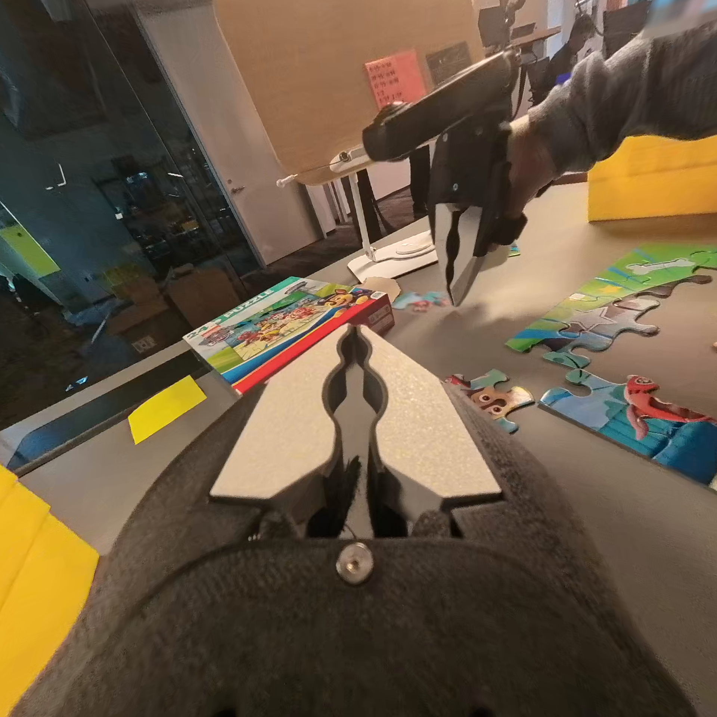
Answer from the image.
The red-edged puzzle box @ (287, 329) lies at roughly 32 cm from the camera.
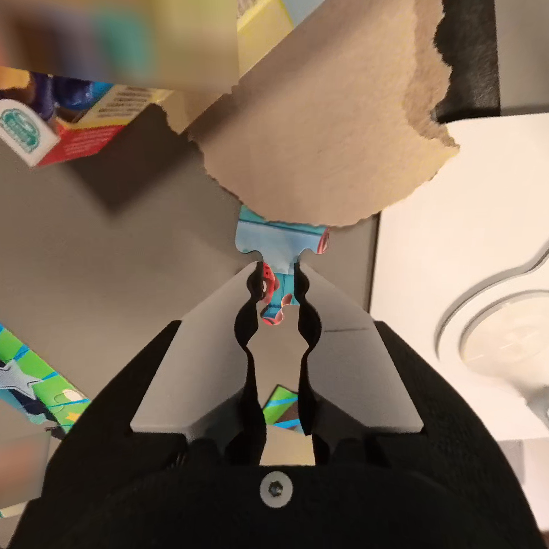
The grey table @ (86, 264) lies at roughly 16 cm from the camera.
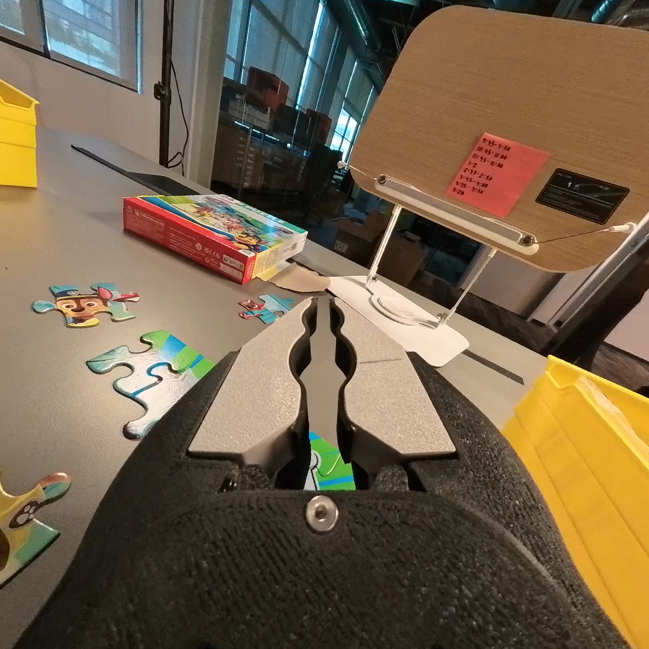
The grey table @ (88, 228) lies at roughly 33 cm from the camera.
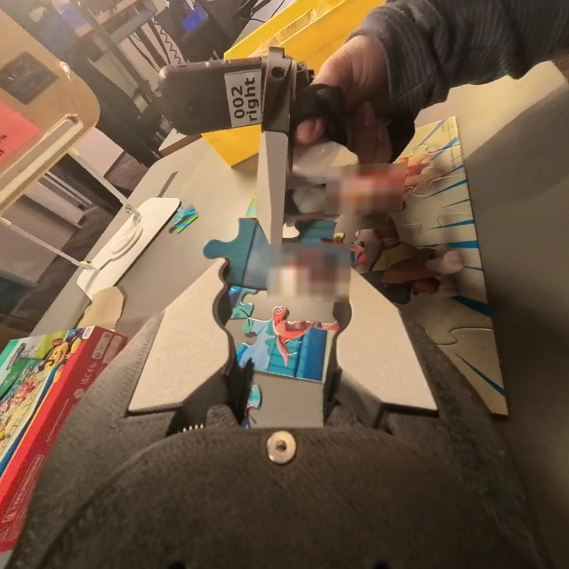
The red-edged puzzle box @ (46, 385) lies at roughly 25 cm from the camera.
